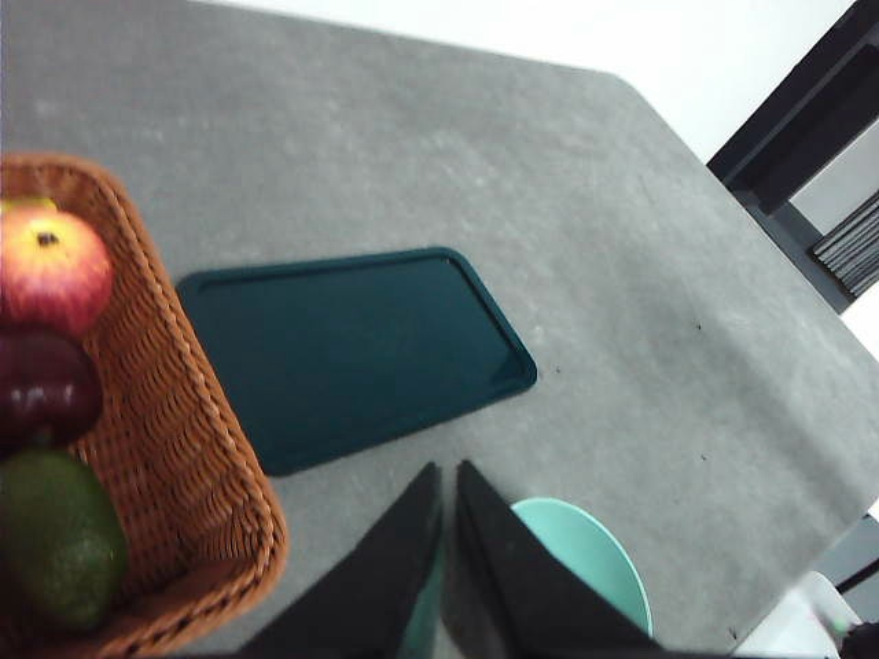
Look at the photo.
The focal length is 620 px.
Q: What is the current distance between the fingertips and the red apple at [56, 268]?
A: Roughly 28.8 centimetres.
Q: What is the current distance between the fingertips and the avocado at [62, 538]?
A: Roughly 22.3 centimetres.
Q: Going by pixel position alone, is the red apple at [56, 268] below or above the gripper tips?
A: Above.
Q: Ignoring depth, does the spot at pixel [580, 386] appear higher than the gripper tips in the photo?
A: Yes.
